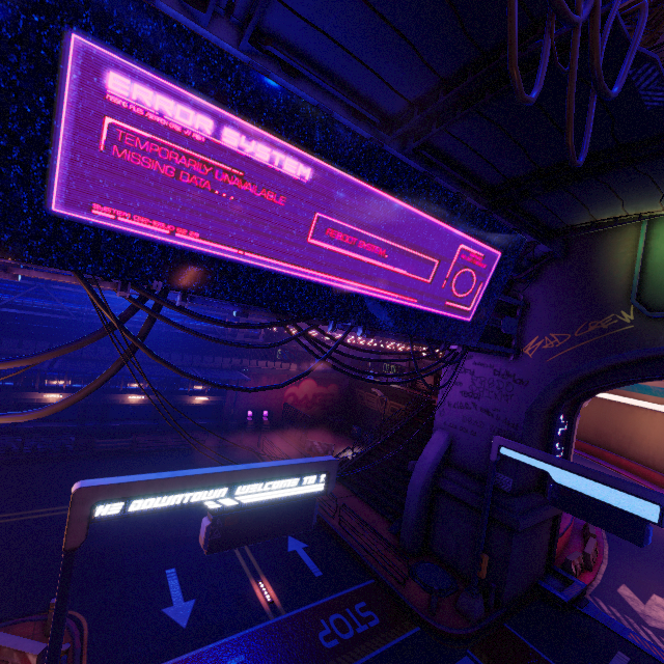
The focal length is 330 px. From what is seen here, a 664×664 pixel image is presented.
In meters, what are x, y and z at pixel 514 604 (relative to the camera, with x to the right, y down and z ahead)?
(7.90, 11.81, 14.40)

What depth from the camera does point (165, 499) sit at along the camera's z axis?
613 cm

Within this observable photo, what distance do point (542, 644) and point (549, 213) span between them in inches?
637

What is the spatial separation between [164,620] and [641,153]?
19402 mm

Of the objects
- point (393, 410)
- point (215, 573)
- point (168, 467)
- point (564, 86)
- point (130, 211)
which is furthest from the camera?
point (393, 410)

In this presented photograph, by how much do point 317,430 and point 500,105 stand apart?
106 feet

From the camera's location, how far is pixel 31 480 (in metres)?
18.2

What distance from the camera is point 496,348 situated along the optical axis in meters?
14.0

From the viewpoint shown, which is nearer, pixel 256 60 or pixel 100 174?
pixel 100 174

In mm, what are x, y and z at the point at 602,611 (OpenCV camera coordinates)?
(12294, 12718, 15102)

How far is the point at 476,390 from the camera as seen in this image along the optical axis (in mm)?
16688

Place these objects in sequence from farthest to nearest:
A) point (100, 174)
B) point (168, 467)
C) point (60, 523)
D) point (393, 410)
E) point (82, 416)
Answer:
point (393, 410), point (82, 416), point (168, 467), point (60, 523), point (100, 174)

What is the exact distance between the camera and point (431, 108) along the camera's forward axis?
6.89m

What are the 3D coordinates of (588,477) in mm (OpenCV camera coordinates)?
(8466, 4806, 10945)

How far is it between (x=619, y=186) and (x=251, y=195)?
10.1 meters

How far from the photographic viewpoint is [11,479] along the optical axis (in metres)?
18.0

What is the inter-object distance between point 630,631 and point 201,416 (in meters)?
29.8

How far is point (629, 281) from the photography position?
12.4m

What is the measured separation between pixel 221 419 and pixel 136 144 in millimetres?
28511

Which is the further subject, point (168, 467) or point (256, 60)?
point (168, 467)

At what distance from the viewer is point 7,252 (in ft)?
17.5

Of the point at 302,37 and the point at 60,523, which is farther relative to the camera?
the point at 60,523

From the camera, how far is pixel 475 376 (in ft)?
55.3
